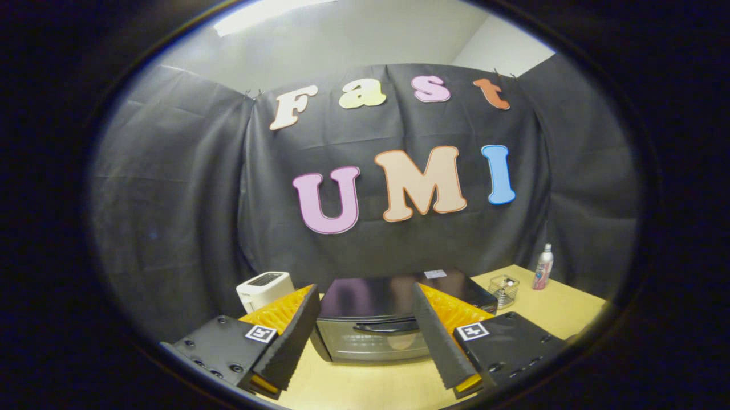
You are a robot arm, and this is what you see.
Can you tell if the toaster oven at (373, 324) is more than 10 cm away from the camera?
Answer: Yes
Check whether the distance from the camera to the white toaster at (263, 288) exceeds 20 cm.
Answer: Yes
What distance is the point at (481, 263) from the camera at? [cm] No need to be exact. Number only.
Answer: 72
Are the camera and the point at (273, 305) separated by more than 4 cm?
Answer: Yes
Is the point at (364, 86) out past 33 cm from the camera?
Answer: Yes
